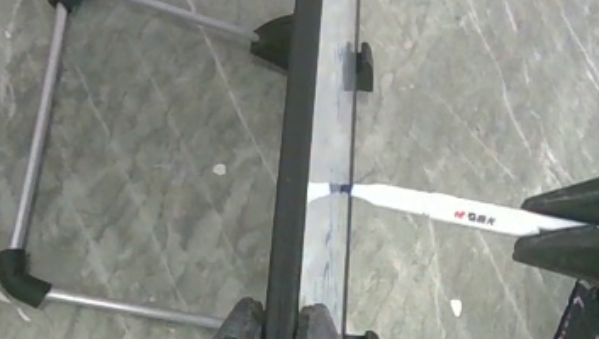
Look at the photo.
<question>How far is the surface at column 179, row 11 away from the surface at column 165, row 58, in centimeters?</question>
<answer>2.9cm</answer>
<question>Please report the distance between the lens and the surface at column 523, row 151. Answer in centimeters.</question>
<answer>50.5cm</answer>
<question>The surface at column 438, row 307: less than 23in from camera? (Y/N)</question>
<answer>Y</answer>
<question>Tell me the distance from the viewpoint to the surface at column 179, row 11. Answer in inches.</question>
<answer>14.9in</answer>
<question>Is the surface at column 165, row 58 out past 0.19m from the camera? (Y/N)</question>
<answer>Y</answer>
